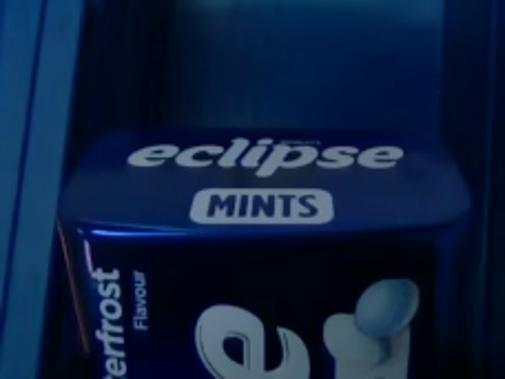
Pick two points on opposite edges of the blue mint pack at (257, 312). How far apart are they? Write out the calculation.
True size: about 3.3 cm
Endpoints: (78, 312), (446, 312)
Size in the image = 446 - 78 = 368 px
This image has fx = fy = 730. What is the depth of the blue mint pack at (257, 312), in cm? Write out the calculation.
Depth = focal length * true size / size in the image = 730 * 3.3 / 368 = 6.5 cm
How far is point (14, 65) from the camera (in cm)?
12.4
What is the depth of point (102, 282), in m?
0.063
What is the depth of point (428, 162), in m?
0.069
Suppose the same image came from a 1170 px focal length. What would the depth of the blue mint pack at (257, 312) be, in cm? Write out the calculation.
Depth = focal length * true size / size in the image = 1170 * 3.3 / 368 = 10.5 cm
